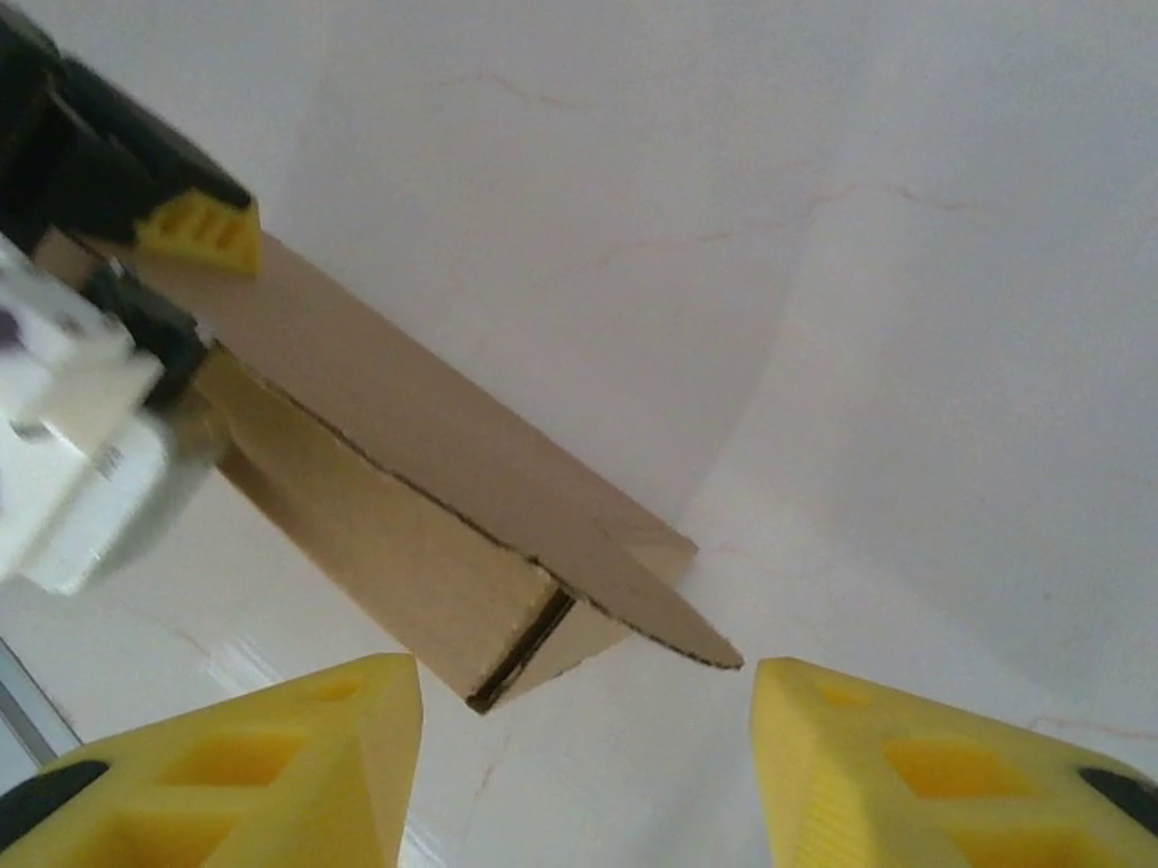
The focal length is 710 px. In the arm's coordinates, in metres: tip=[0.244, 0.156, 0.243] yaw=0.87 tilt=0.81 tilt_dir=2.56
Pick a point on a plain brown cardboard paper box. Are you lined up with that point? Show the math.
Plain brown cardboard paper box: pixel (484, 606)
Going straight down, the gripper lands at: (645, 686)
Gap right in the picture ≈ -0.030 m
Gap up in the picture ≈ 0.017 m
Picture right, in the arm's axes = (cos(yaw), sin(yaw)) = (cos(0.87), sin(0.87)) = (0.645, 0.764)
Picture up, in the arm's axes = (-sin(yaw), cos(yaw)) = (-0.764, 0.645)
Move = gap right * picture right + gap up * picture up = -0.030 * (0.645, 0.764) + 0.017 * (-0.764, 0.645) = (-0.032, -0.012) m
New position = tip + move = (0.244, 0.156) + (-0.032, -0.012) = (0.212, 0.144) m
Distance to move = sqrt((-0.032)^2 + (-0.012)^2) = 0.034 m
Lined up (within 0.02 m)? 0.034 >= 0.02, so no
